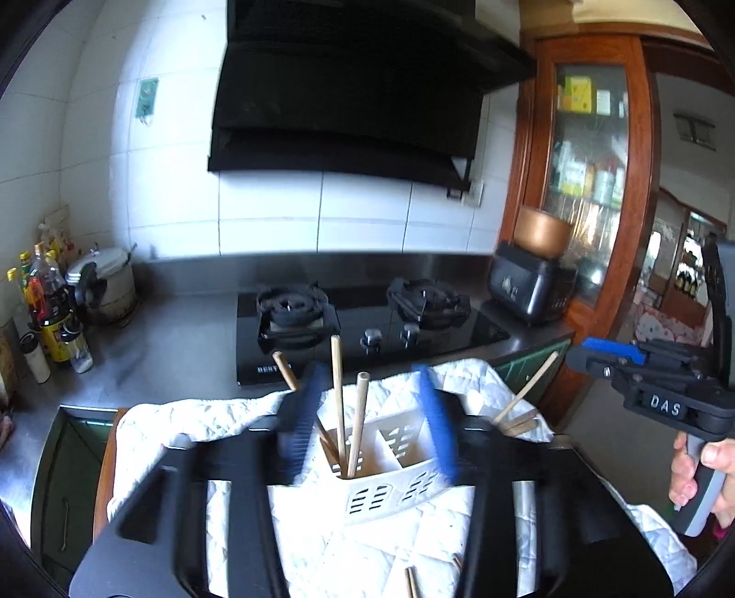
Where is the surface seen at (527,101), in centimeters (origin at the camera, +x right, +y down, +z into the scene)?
(71.9, -89.6, 91.9)

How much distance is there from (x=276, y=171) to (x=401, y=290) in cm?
54.5

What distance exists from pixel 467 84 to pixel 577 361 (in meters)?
1.00

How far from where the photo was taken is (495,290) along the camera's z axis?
963 millimetres

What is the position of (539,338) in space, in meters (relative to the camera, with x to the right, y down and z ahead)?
(0.547, 0.133, 0.797)

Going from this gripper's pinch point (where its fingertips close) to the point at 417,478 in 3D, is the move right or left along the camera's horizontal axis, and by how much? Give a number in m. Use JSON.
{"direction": "right", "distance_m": 0.047}

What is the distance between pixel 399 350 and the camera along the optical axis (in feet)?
2.21

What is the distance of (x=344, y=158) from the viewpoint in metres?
0.78

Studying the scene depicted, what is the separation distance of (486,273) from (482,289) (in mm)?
181

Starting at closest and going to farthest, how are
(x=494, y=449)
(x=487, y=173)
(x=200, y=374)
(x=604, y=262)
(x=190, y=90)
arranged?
(x=494, y=449) → (x=200, y=374) → (x=190, y=90) → (x=604, y=262) → (x=487, y=173)

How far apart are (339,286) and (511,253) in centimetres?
61.6

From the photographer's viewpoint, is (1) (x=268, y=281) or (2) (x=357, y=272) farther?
(2) (x=357, y=272)

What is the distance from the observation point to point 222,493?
0.26 meters

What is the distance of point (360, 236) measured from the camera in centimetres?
98.3

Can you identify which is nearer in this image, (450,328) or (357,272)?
(450,328)

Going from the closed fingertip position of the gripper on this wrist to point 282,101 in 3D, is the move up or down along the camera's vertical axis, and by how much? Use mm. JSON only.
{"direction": "up", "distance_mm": 565}

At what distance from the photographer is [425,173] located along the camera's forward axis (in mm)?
895

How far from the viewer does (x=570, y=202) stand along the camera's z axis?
3.017 feet

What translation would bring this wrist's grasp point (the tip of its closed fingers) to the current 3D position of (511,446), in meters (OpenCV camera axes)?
(0.041, 0.008, -0.064)

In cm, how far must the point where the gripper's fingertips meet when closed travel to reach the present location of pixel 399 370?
49.4

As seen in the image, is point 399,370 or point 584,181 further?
point 584,181

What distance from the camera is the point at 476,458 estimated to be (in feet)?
0.21

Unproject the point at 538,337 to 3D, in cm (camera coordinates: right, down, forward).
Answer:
(55.1, 13.0, 80.8)

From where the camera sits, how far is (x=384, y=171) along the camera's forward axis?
0.84 meters

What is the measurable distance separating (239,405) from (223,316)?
0.37 meters

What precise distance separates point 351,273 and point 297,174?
1.275 feet

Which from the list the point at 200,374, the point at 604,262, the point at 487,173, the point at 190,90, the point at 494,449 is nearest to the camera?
the point at 494,449
